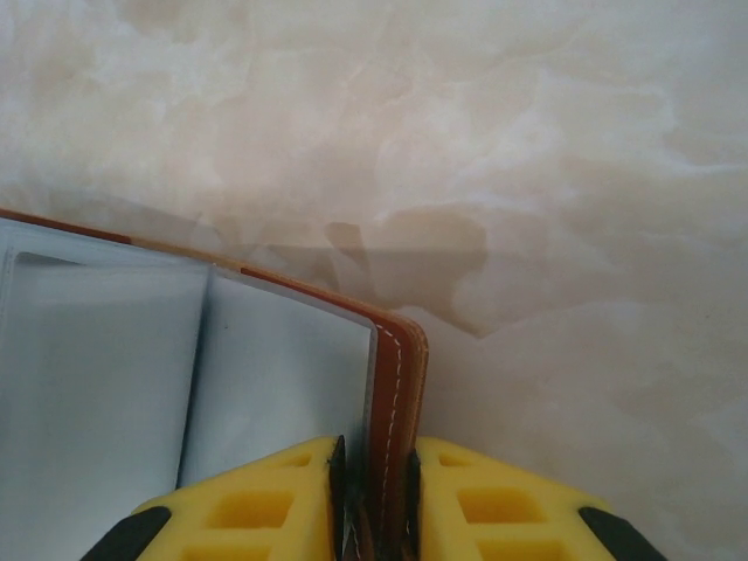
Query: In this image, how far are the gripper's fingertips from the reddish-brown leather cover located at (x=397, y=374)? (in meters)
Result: Estimated at 0.019m.
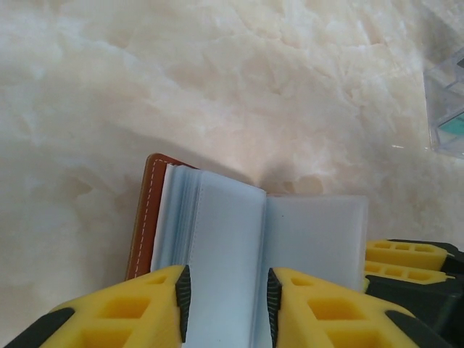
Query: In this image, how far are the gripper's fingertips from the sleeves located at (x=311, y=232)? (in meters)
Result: Estimated at 0.071m.
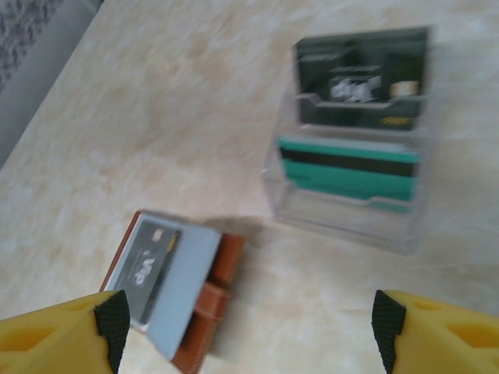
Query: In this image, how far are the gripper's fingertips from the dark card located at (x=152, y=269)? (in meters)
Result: Estimated at 0.207m.
